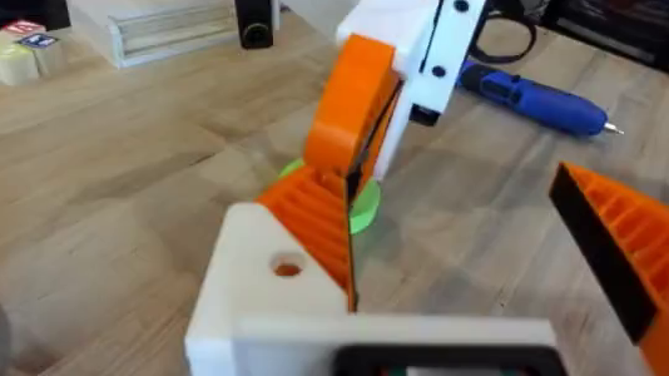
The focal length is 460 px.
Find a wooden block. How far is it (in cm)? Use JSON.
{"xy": [13, 62], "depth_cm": 45.8}
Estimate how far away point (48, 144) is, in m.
0.405
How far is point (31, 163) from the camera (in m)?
0.384
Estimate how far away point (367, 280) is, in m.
0.343
